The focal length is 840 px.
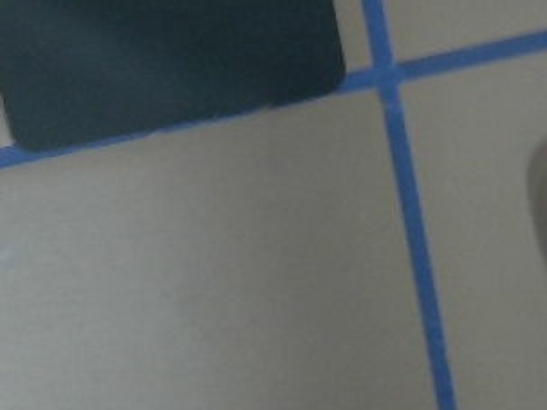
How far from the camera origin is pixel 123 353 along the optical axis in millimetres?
442

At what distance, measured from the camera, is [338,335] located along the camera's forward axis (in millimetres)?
436

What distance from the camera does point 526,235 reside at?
419 mm

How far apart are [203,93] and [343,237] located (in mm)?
100

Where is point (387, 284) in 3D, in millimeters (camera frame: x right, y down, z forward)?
(58, 40, 428)

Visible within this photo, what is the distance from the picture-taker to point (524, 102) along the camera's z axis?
0.400 meters

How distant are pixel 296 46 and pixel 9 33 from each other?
135 millimetres

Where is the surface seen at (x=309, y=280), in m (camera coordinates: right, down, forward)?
(0.018, 0.038, 0.429)

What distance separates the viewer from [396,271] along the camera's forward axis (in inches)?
16.77

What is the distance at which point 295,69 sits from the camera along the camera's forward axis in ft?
1.308

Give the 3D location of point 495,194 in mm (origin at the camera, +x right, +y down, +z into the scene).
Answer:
(110, -5, 413)

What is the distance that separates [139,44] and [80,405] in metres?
0.191

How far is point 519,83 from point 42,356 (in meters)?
0.276

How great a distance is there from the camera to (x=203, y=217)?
0.421 m

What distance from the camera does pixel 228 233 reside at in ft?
1.387

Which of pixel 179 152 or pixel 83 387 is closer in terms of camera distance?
pixel 179 152

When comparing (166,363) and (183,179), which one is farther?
(166,363)

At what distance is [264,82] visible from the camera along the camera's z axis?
1.314ft

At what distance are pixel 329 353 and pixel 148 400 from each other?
0.097 meters

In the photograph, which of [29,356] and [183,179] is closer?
[183,179]

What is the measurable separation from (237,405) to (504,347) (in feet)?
0.466
